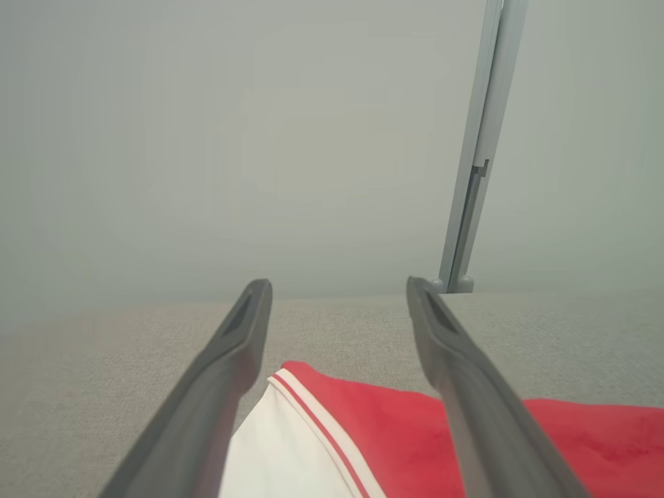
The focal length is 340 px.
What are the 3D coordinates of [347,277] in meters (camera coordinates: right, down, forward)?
(0.034, 0.061, 0.726)

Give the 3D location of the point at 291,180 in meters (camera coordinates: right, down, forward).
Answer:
(-0.073, -0.126, 0.632)

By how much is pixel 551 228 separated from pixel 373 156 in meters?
0.445

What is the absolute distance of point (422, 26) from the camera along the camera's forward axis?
0.559m

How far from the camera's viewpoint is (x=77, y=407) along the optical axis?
0.878ft

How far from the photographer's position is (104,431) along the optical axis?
24.6 cm

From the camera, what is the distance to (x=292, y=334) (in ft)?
1.182

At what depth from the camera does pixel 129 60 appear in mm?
529

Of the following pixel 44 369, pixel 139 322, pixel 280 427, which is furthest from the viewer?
pixel 139 322

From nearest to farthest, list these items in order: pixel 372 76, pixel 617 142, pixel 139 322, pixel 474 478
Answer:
pixel 474 478 < pixel 139 322 < pixel 372 76 < pixel 617 142

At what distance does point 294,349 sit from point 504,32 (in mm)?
633

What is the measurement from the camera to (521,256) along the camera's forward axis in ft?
2.497

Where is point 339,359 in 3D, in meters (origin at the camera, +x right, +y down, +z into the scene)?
(0.007, 0.105, 0.320)

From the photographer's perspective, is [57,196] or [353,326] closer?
[353,326]

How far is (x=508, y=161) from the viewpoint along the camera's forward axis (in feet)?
2.200

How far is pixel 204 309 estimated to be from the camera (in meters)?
0.418

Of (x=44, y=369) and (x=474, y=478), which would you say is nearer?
(x=474, y=478)

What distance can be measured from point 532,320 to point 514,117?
0.431m

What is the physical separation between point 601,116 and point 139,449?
866 mm

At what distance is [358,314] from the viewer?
40.4 cm

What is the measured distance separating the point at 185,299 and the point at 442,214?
0.551 m

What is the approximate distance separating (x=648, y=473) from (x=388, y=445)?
0.166 meters

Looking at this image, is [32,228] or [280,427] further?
[32,228]
